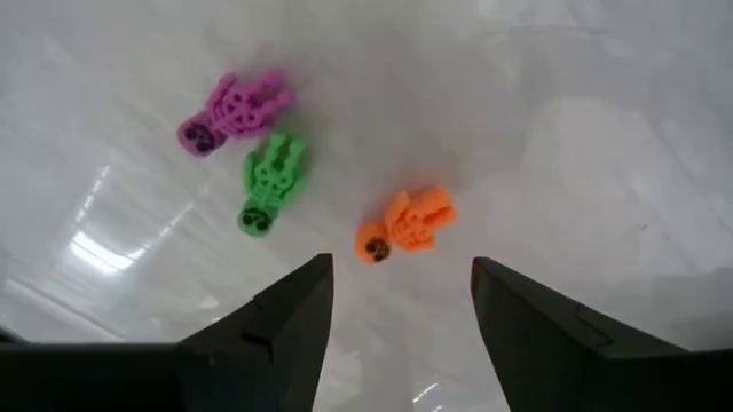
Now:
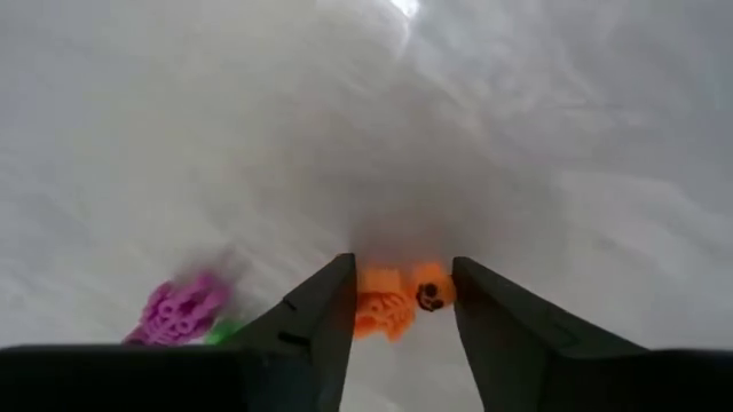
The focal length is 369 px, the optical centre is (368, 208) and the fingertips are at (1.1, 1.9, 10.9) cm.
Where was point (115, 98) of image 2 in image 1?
out of view
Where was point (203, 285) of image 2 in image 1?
[274, 81]
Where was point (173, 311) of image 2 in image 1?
[242, 101]
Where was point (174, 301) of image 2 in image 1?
[245, 90]
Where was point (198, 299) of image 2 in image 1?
[271, 93]
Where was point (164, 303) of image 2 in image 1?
[233, 91]
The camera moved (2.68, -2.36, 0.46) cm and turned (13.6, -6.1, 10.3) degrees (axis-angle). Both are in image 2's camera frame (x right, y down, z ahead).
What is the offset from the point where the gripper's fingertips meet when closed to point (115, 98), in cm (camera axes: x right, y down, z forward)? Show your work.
Same point in image 1: out of view, so can't triangulate
Depth: about 11.4 cm
Right of the camera = (x - centre x) * depth / focal length = (115 - 368) * 11.4 / 369 = -7.8 cm
Down from the camera = (y - centre y) * depth / focal length = (98 - 208) * 11.4 / 369 = -3.4 cm
Offset = (right, down, depth) - fingertips = (-7.8, -3.4, 11.4) - (1.1, 1.9, 10.9) = (-8.9, -5.3, 0.5) cm
If I closed now, would that point be between the fingertips? no
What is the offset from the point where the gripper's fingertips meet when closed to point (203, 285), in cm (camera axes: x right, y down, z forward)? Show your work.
Same point in image 1: (274, 81)
Lens distortion: small
Corrected for the turn = (274, 81) rotated by (-13.6, 6.1, -10.3) degrees = (306, 188)
Disparity in x = 306 - 203 = 103 px
Pixels from centre = 306 - 368 = -62 px
Depth = (focal length * move right - pixels from centre * move ahead) / disparity = (369 * 2.68 - (-62) * 0.46) / 103 = (988.92 - (-28.52)) / 103 = 1017.44 / 103 = 9.9 cm
Right of the camera = (x - centre x) * depth / focal length = (203 - 368) * 9.9 / 369 = -4.4 cm
Down from the camera = (y - centre y) * depth / focal length = (285 - 208) * 9.9 / 369 = 2.1 cm
Offset = (right, down, depth) - fingertips = (-4.4, 2.1, 9.9) - (1.1, 1.9, 10.9) = (-5.5, 0.2, -1.0) cm
If I closed now, would that point be between the fingertips? no
